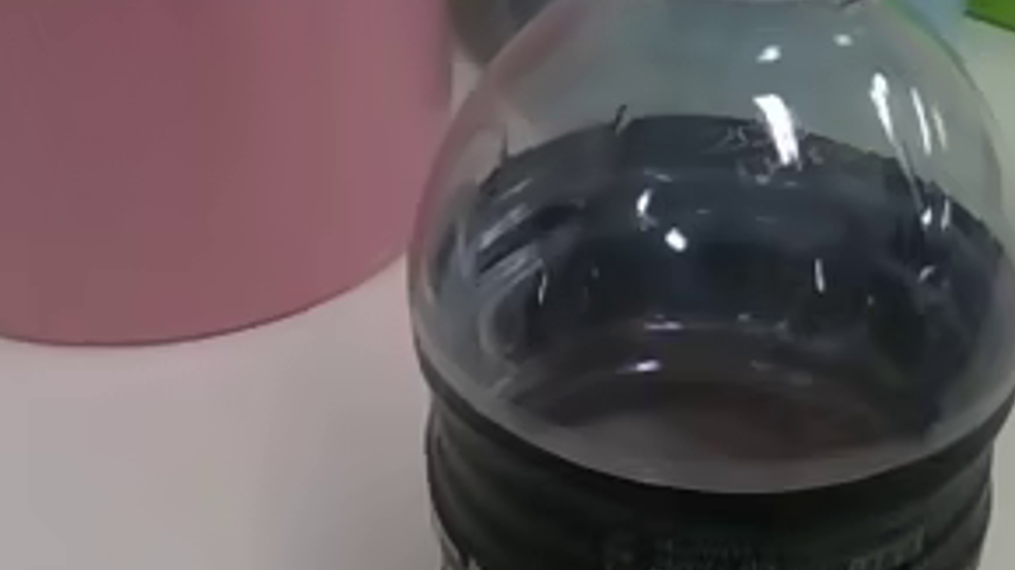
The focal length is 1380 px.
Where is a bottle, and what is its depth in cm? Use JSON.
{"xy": [719, 326], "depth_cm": 12.6}
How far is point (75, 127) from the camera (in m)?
0.29
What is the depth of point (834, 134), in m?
0.13
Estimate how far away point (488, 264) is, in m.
0.13
